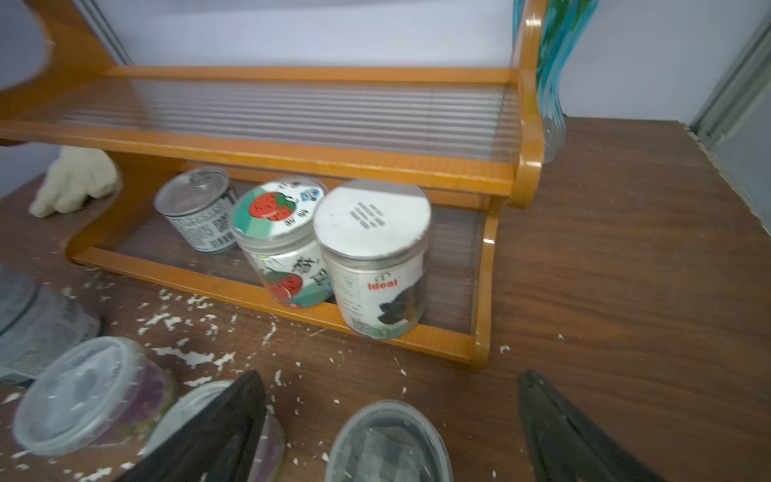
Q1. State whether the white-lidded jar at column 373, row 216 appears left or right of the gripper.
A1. From what I can see, left.

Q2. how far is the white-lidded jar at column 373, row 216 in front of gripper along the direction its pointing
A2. The white-lidded jar at column 373, row 216: 11.0 centimeters.

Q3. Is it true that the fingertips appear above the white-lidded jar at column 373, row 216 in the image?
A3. No.

